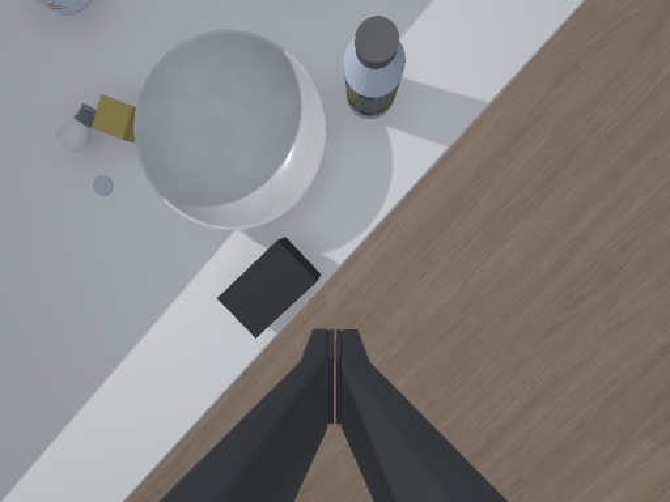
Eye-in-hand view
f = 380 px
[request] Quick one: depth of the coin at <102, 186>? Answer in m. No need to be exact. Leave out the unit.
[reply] 0.4
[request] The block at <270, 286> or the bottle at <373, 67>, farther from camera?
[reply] block
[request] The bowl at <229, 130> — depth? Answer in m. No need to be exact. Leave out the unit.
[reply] 0.4
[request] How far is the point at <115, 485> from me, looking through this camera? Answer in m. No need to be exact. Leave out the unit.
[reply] 0.4
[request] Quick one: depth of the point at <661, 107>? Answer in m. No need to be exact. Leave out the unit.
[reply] 1.2
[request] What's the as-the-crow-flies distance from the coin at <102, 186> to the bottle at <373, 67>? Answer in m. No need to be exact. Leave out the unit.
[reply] 0.3
